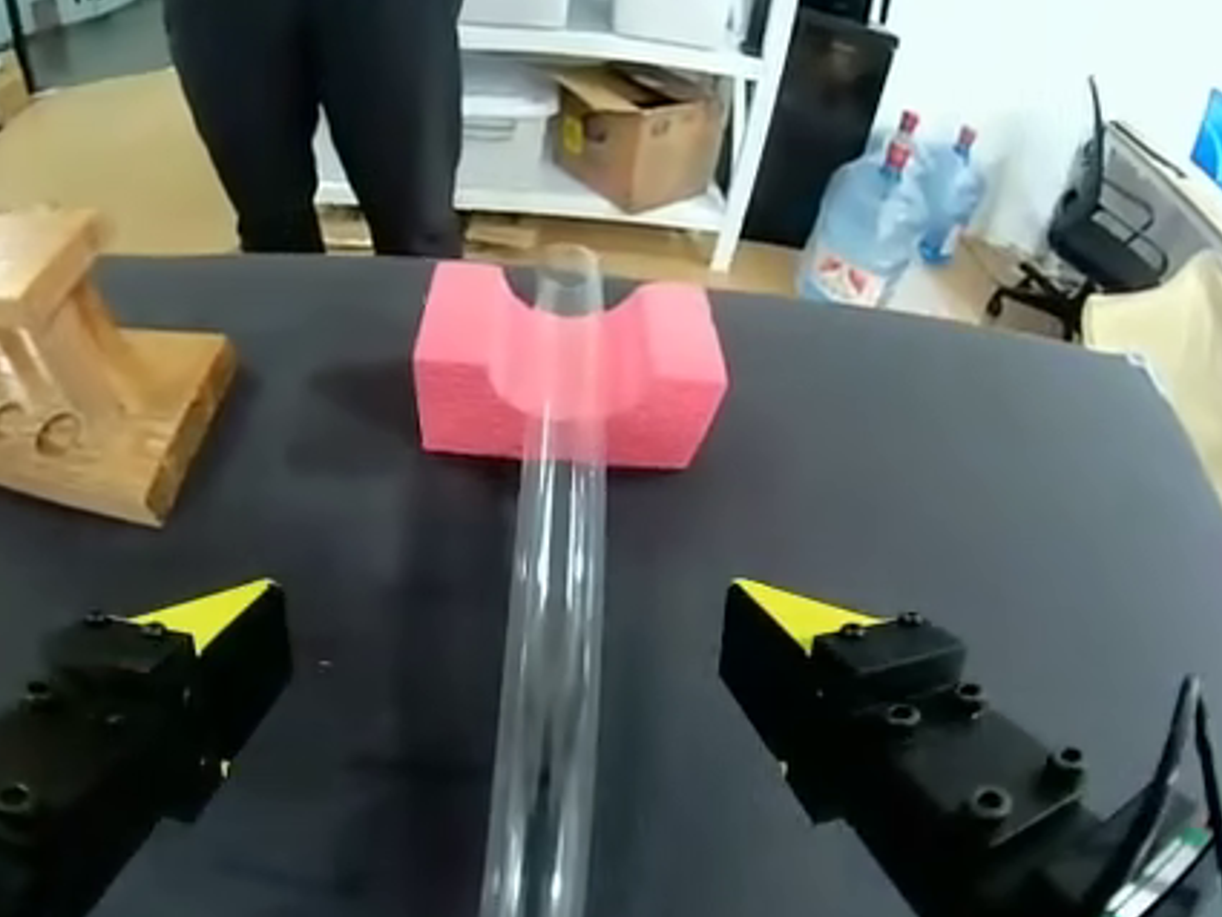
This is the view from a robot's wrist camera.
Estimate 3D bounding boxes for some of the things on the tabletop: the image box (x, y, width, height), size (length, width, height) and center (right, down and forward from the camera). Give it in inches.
- pink foam block: [414, 262, 313, 207]; [3.1, 1.5, 1.6]; [-0.5, -0.9, 6.8] in

